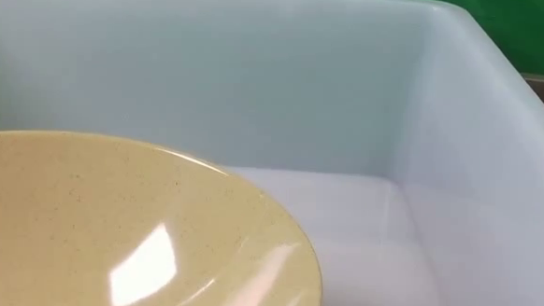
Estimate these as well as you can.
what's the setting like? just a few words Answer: inside a pale plastic bin
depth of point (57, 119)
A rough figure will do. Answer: Roughly 65cm.
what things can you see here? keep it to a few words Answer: a yellowish dish, a whitish bin
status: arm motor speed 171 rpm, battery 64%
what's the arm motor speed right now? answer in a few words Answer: it's 171 rpm
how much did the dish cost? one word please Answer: unknown
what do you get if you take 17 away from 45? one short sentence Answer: 45 minus 17 is 28.
